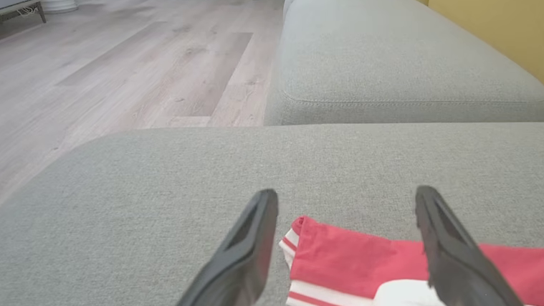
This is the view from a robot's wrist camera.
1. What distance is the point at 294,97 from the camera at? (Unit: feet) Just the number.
2.1
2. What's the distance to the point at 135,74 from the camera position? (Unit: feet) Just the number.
5.8
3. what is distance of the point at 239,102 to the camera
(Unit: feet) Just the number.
4.7
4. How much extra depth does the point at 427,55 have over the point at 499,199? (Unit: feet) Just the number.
1.3
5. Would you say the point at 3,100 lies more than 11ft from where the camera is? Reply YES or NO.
NO
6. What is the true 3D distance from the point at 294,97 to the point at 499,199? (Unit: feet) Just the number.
1.4
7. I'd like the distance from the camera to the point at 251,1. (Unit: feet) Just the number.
11.0
